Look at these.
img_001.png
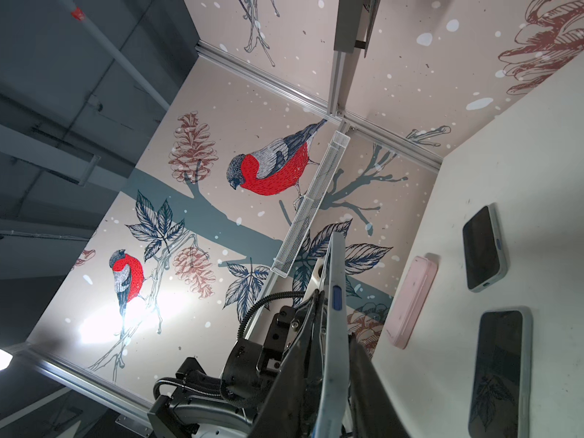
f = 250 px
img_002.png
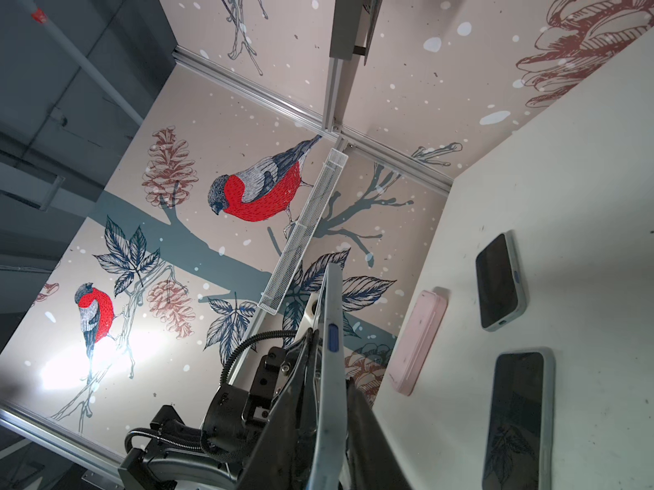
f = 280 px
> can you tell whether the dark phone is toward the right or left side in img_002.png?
right
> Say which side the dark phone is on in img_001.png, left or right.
right
